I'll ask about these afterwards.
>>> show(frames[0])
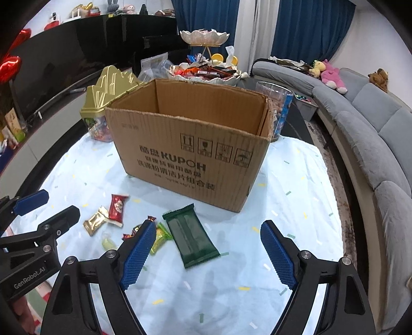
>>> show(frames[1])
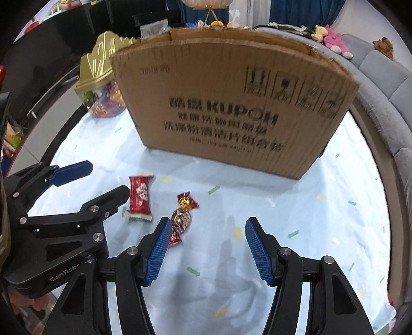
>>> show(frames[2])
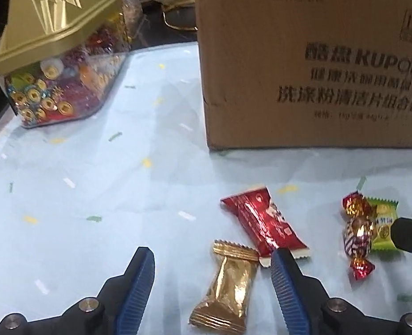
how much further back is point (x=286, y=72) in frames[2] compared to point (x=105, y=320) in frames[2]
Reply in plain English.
The additional distance from the camera to point (x=286, y=72) in frames[2], beyond point (x=105, y=320) in frames[2], is 9.9 cm.
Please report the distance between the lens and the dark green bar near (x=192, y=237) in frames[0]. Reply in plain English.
The camera is separated from the dark green bar near (x=192, y=237) in frames[0] by 21.7 cm.
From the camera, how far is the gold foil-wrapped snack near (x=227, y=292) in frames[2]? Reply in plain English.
The distance between the camera and the gold foil-wrapped snack near (x=227, y=292) in frames[2] comes out to 13.3 cm.
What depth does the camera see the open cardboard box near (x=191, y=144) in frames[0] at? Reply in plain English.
From where the picture was taken, the open cardboard box near (x=191, y=144) in frames[0] is about 17.5 cm away.
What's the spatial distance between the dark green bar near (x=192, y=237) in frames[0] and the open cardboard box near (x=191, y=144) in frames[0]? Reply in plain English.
The distance of the dark green bar near (x=192, y=237) in frames[0] from the open cardboard box near (x=191, y=144) in frames[0] is about 12.9 cm.
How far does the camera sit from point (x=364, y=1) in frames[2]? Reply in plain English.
The estimated depth of point (x=364, y=1) in frames[2] from the camera is 12.5 cm.
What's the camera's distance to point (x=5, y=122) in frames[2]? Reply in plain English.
The camera is separated from point (x=5, y=122) in frames[2] by 111.6 cm.
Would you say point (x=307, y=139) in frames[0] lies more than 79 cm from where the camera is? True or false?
False
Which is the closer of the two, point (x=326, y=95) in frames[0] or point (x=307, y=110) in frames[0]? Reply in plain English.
From the camera's viewpoint, the closer of point (x=326, y=95) in frames[0] and point (x=307, y=110) in frames[0] is point (x=326, y=95) in frames[0].
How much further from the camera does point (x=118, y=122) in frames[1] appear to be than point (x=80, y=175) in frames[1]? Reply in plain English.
With point (x=80, y=175) in frames[1] set to zero depth, point (x=118, y=122) in frames[1] sits at 14.0 cm.
